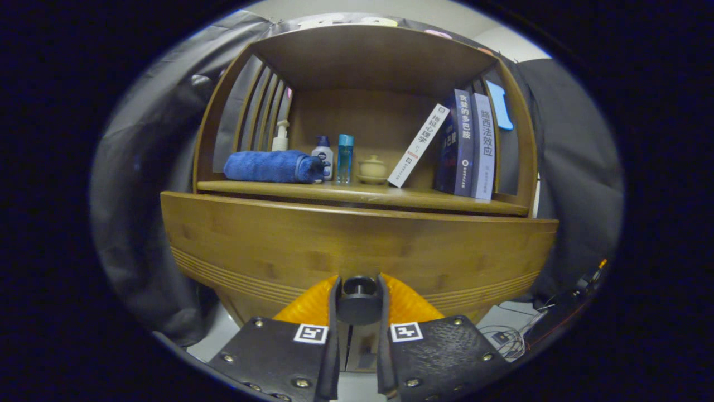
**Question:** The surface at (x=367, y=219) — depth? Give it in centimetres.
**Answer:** 13.7 centimetres or so.

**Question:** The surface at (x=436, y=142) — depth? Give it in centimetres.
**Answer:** 48.1 centimetres or so.

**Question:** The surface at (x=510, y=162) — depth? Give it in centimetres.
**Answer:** 57.6 centimetres or so.

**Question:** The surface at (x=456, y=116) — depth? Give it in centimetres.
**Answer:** 29.3 centimetres or so.

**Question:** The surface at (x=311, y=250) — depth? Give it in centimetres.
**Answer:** 14.0 centimetres or so.

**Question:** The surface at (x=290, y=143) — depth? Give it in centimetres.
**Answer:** 52.4 centimetres or so.

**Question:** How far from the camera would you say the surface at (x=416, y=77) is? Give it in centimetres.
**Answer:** It's about 36.5 centimetres away.

